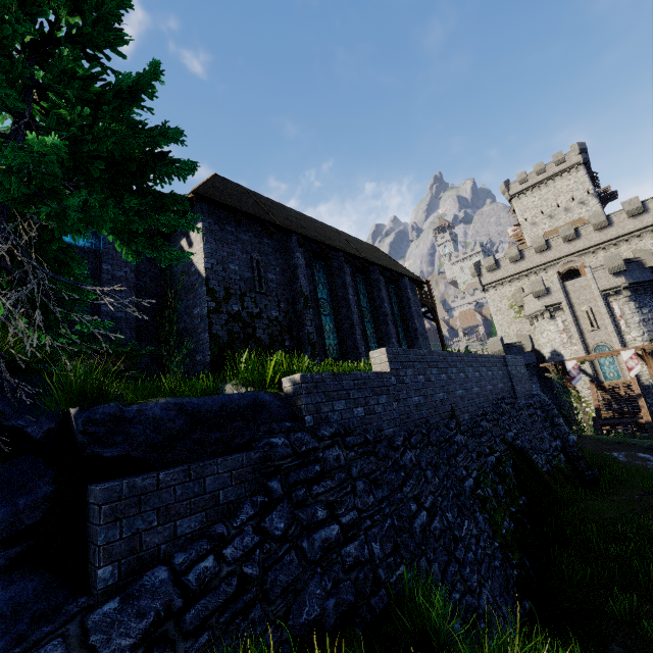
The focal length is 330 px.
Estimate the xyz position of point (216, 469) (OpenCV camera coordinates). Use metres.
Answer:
(-1.45, 1.89, 4.31)

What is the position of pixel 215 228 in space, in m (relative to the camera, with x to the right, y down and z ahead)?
(-3.81, -3.39, 11.23)

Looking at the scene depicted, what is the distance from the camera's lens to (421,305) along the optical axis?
2822 cm

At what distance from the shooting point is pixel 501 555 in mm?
7980

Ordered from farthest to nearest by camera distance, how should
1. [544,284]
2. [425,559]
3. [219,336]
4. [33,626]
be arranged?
[544,284]
[219,336]
[425,559]
[33,626]

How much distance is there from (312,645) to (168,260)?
5.73 m

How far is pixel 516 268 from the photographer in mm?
42938

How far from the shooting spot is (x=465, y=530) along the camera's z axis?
756 centimetres

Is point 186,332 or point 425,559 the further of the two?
point 186,332

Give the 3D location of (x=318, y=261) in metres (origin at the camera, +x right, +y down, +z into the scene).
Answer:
(-0.35, -2.97, 14.95)

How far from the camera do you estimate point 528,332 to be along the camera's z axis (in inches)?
1645

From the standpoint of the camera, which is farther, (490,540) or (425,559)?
(490,540)

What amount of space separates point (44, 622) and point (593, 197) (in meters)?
63.8

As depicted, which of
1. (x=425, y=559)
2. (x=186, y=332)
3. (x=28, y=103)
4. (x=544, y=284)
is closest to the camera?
(x=28, y=103)

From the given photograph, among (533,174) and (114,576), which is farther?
(533,174)

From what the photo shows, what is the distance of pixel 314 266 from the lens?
48.0ft

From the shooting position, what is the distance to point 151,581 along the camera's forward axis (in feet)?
11.0

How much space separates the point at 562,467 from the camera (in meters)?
14.3

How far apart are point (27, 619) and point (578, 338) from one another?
43812mm

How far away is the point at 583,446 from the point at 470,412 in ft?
45.3

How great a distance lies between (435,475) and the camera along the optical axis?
775cm

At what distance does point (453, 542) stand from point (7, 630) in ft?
23.8

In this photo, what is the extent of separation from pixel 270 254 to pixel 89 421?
9853 mm
